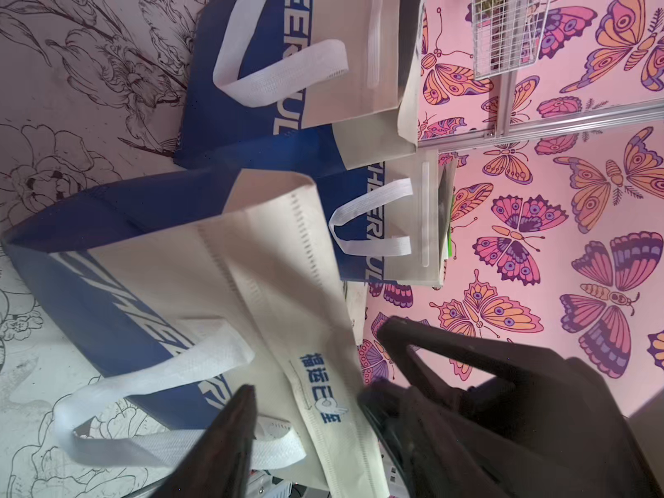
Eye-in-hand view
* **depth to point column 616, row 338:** 62 centimeters
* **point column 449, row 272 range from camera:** 81 centimeters
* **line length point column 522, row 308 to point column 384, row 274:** 48 centimeters
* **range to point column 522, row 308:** 71 centimeters
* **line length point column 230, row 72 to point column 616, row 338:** 87 centimeters
